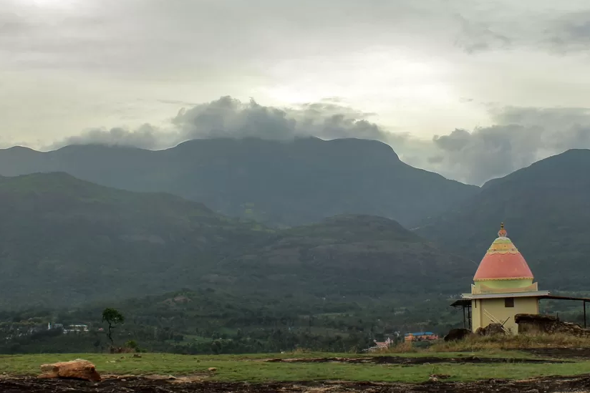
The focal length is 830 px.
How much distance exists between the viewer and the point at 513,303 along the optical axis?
35.8 meters

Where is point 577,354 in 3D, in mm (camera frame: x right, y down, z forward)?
(8902, 5000, 25717)

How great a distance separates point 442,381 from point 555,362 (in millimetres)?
6419

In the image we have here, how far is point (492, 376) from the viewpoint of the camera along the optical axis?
17.3 meters

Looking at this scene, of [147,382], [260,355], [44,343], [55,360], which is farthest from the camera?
[44,343]

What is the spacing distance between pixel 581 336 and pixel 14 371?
21573 millimetres

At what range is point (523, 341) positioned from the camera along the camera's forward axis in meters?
30.5

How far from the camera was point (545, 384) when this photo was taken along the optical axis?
15285 millimetres

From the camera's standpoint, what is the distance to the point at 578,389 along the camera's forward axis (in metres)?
14.0

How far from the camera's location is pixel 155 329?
262 feet

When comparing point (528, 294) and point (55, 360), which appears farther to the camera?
point (528, 294)

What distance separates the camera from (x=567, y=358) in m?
23.9

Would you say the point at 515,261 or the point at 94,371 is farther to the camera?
the point at 515,261

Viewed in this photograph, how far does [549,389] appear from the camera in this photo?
46.5 ft

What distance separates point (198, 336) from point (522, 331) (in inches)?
1880

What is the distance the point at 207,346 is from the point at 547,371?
42.3m

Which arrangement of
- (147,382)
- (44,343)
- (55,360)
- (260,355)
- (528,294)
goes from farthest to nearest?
(44,343), (528,294), (260,355), (55,360), (147,382)

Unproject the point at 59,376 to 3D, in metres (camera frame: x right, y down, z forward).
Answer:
(-4.48, 3.43, 16.25)

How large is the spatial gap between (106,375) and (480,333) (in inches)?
784

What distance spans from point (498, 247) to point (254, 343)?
31099 mm

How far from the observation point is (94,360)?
72.4ft

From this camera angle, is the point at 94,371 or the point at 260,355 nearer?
the point at 94,371

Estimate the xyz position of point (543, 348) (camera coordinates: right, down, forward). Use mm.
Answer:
(8664, 5338, 28562)
